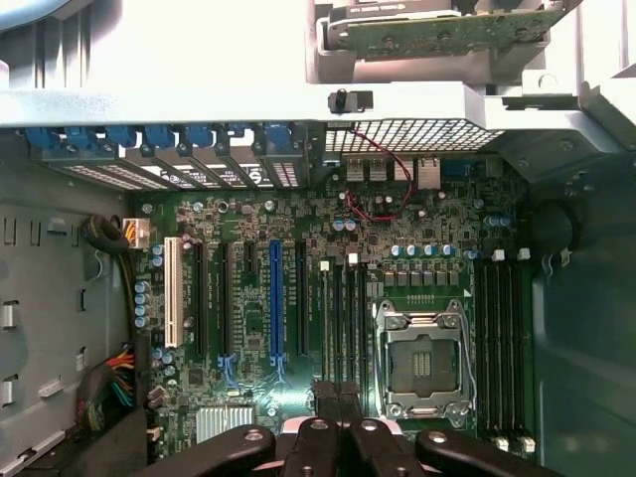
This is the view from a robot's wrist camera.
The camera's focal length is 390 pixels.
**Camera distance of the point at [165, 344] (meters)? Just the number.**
0.317

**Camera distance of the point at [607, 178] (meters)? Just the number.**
0.228

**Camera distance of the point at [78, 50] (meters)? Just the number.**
0.341

